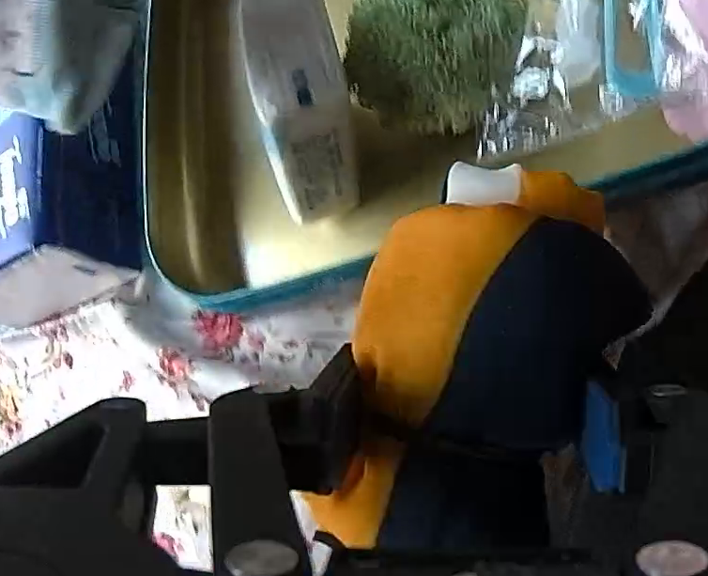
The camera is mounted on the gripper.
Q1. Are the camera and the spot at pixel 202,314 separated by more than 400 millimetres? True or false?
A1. False.

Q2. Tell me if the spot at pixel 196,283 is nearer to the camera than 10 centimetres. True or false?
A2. False.

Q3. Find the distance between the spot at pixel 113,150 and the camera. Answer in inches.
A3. About 12.3 inches.

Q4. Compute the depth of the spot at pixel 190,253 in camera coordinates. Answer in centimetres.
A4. About 28.4 centimetres.

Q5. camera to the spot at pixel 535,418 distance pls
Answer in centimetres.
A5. About 11.5 centimetres.

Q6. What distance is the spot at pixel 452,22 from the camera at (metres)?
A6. About 0.209 metres.

